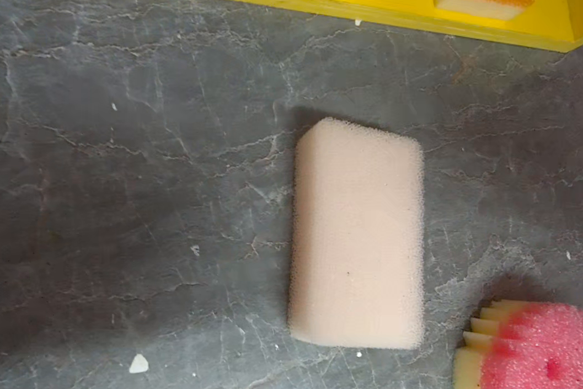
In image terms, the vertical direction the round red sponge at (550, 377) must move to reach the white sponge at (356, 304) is up.
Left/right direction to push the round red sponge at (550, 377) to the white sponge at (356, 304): left.
